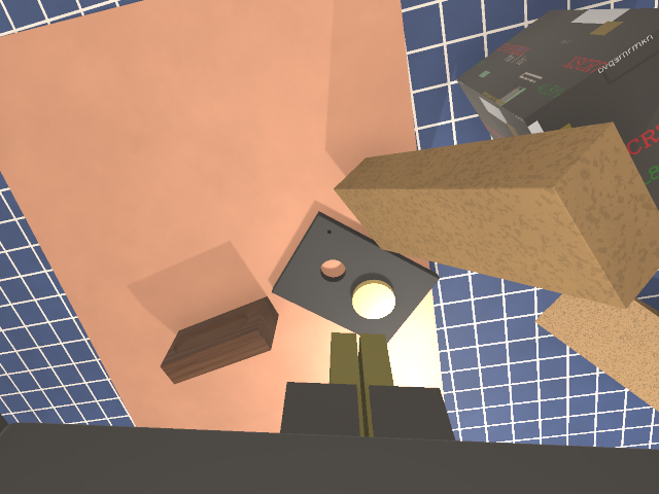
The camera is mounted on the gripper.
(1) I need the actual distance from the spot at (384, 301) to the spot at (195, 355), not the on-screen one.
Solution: 19.0 cm
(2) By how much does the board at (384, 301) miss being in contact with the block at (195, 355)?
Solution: 1.2 cm
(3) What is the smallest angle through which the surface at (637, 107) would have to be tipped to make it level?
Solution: 0°
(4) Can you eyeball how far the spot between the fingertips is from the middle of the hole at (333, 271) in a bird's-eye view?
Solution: 12.8 cm
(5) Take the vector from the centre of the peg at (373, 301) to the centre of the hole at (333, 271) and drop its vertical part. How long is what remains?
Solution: 5.0 cm
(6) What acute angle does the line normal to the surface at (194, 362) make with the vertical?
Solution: 0°
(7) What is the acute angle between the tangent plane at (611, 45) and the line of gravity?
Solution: 0°
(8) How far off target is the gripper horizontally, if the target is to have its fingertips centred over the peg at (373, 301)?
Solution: 15.9 cm
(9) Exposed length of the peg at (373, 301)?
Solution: 0.7 cm
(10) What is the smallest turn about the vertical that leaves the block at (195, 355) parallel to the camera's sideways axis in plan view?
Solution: 25°
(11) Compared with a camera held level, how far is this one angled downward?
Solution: 63°
